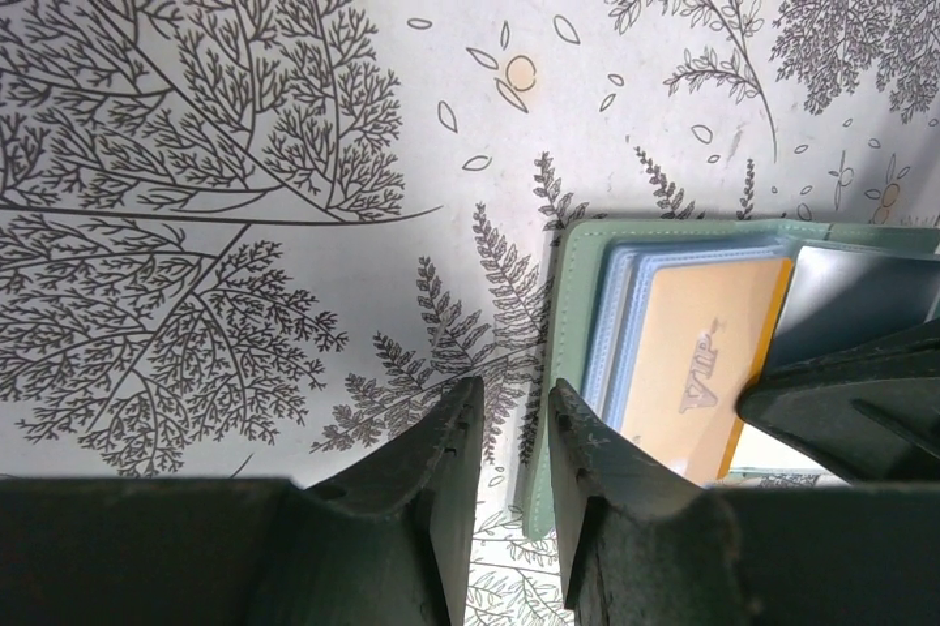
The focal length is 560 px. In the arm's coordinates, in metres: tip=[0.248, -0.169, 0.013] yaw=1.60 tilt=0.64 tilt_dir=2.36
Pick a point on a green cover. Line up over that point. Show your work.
Green cover: at (595, 234)
Spot straight below the gripper: (500, 378)
Offset right in the picture ≈ 0.026 m
Offset up in the picture ≈ 0.039 m
Picture right, in the arm's axes = (cos(yaw), sin(yaw)) = (cos(1.60), sin(1.60)) = (-0.029, 1.000)
Picture up, in the arm's axes = (-sin(yaw), cos(yaw)) = (-1.000, -0.029)
Move = offset right × picture right + offset up × picture up = 0.026 × (-0.029, 1.000) + 0.039 × (-1.000, -0.029) = (-0.040, 0.025) m
New position = tip + move = (0.248, -0.169) + (-0.040, 0.025) = (0.208, -0.144) m
Length of the move = √((-0.040)² + 0.025²) = 0.047 m
Lined up to begin with (within 0.02 m)? 0.047 ≥ 0.02, so no
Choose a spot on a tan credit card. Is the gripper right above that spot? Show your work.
Tan credit card: at (714, 303)
Spot straight below the gripper: (500, 378)
Offset right in the picture ≈ 0.067 m
Offset up in the picture ≈ 0.013 m
Picture right, in the arm's axes = (cos(yaw), sin(yaw)) = (cos(1.60), sin(1.60)) = (-0.029, 1.000)
Picture up, in the arm's axes = (-sin(yaw), cos(yaw)) = (-1.000, -0.029)
Move = offset right × picture right + offset up × picture up = 0.067 × (-0.029, 1.000) + 0.013 × (-1.000, -0.029) = (-0.015, 0.067) m
New position = tip + move = (0.248, -0.169) + (-0.015, 0.067) = (0.233, -0.102) m
Length of the move = √((-0.015)² + 0.067²) = 0.069 m
Lined up (within 0.02 m)? 0.069 ≥ 0.02, so no
